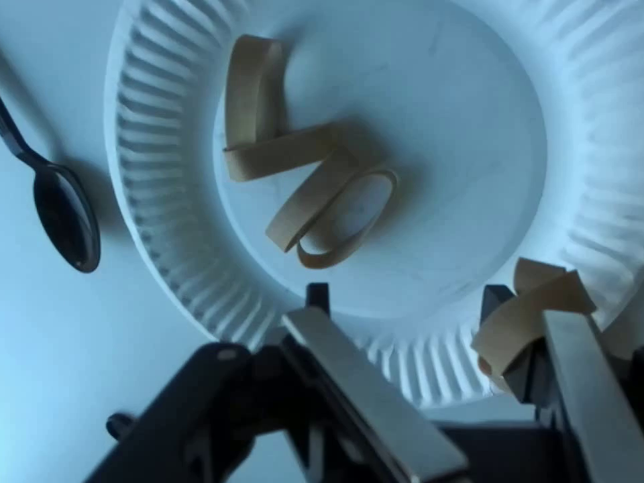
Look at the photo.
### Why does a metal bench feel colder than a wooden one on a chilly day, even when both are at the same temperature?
Metal conducts heat away from your skin faster than wood does.

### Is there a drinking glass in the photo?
No, there is no drinking glass in view.

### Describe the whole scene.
A white plate with a ridged rim sits on a pale surface, with curled tan strips on it and a dark spoon to its left. A gripper reaches in from the bottom, and another tan strip is at its right finger. The light has a bluish tint.

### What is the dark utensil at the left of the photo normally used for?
Scooping, stirring or eating food.

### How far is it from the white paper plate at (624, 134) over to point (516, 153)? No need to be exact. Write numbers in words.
Four centimetres

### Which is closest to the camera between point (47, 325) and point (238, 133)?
Point (238, 133)

